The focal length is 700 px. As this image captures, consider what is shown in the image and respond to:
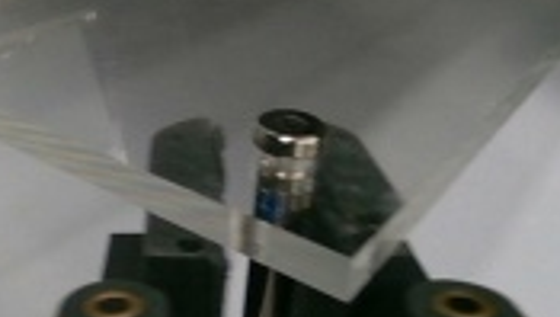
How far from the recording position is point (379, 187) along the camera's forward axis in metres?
0.083

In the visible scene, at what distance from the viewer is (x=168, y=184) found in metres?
0.079

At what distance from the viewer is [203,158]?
0.283 feet

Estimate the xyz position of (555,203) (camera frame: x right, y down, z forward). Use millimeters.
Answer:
(95, 16, 260)

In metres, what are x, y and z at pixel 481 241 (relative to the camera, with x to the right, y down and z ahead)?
(0.061, 0.026, 0.227)

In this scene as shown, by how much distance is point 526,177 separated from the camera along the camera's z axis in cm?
26.5

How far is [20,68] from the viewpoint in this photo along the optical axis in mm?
111

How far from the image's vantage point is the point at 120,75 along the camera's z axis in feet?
0.373

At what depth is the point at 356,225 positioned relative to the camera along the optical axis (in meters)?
0.076

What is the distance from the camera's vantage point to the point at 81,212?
0.560ft

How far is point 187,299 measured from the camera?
8.1 cm
